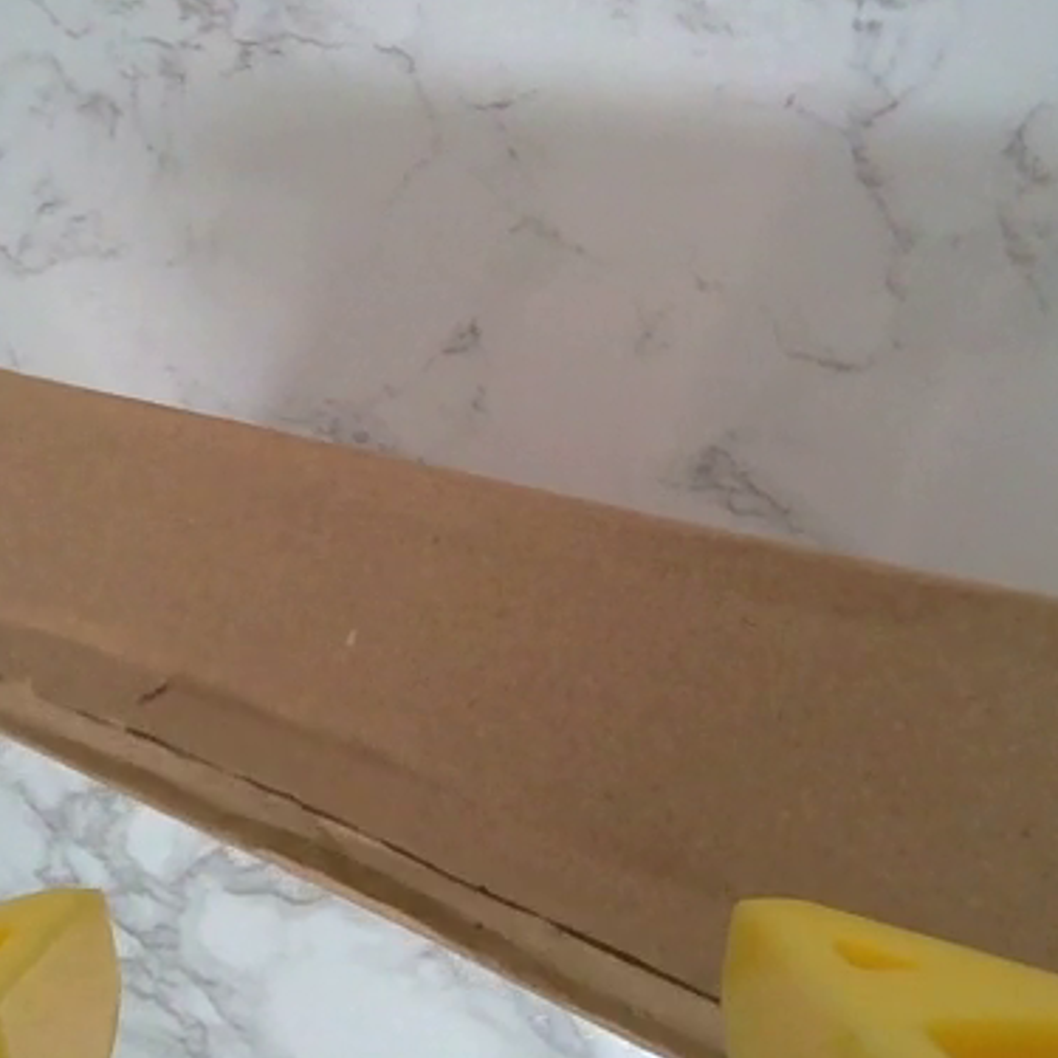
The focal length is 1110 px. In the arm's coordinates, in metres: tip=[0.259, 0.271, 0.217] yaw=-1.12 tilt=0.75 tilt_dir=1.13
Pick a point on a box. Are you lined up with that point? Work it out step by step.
Box: at (444, 684)
Spot straight below the gripper: (612, 868)
Offset right in the picture ≈ -0.027 m
Offset up in the picture ≈ 0.021 m
Picture right, in the arm's axes = (cos(yaw), sin(yaw)) = (cos(-1.12), sin(-1.12)) = (0.436, -0.900)
Picture up, in the arm's axes = (-sin(yaw), cos(yaw)) = (0.900, 0.436)
Move = offset right * picture right + offset up * picture up = -0.027 * (0.436, -0.900) + 0.021 * (0.900, 0.436) = (0.007, 0.033) m
Target = tip + move = (0.259, 0.271) + (0.007, 0.033) = (0.266, 0.304) m
Length of the move = sqrt(0.007^2 + 0.033^2) = 0.034 m
Lined up (within 0.02 m)? 0.034 >= 0.02, so no
